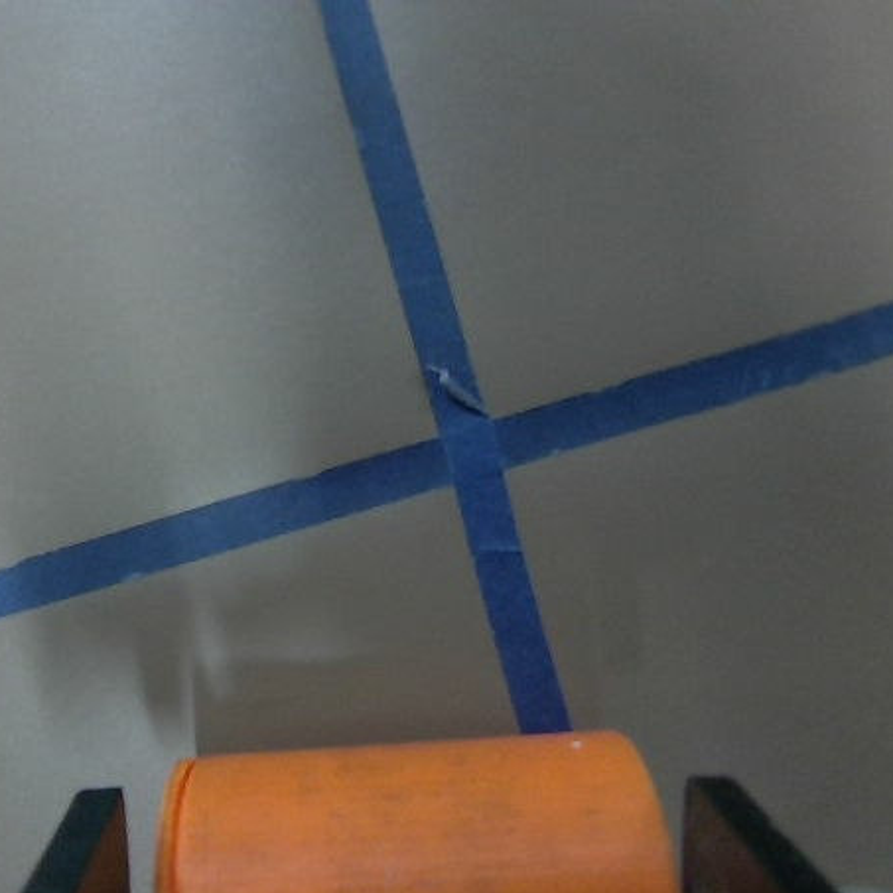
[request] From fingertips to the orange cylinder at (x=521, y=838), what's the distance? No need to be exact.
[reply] 1 in
